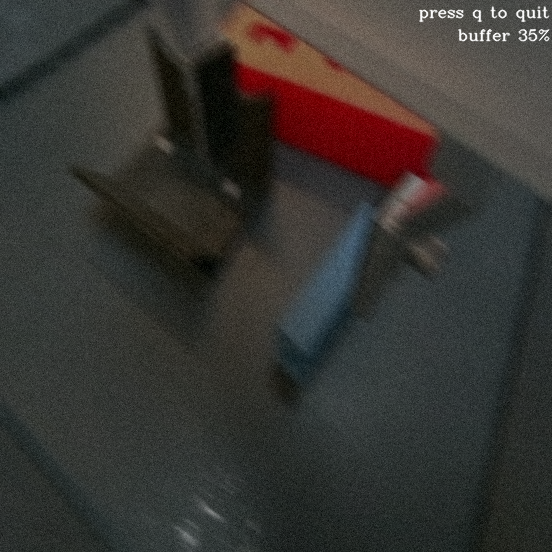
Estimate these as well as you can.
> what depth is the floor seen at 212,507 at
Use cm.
19.1 centimeters
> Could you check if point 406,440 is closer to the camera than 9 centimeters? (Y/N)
N
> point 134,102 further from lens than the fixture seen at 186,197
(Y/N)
Y
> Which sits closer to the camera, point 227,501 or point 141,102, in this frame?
point 227,501
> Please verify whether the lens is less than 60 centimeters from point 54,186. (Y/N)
Y
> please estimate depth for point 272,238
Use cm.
27.5 centimeters
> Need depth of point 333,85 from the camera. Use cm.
28.4 centimeters
